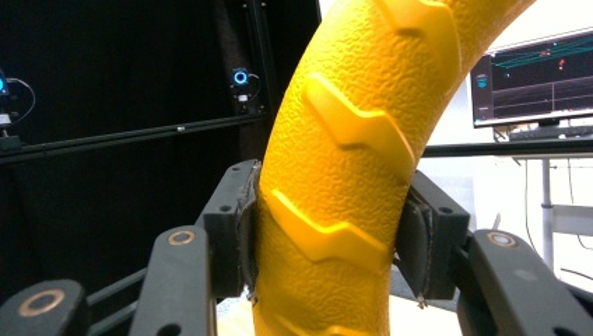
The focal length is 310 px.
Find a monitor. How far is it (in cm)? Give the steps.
Pixel: (534, 77)
Edges: (529, 44), (537, 118)
Size in the image = sqrt((537 - 529)^2 + (118 - 44)^2) = 74 px
Actual size ≈ 31.4 cm
Distance from the camera = focal length * actual size / size in the image = 310 * 31.4 / 74 = 131.5 cm
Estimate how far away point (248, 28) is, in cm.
149.8
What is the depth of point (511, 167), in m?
1.532
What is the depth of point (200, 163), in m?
1.389
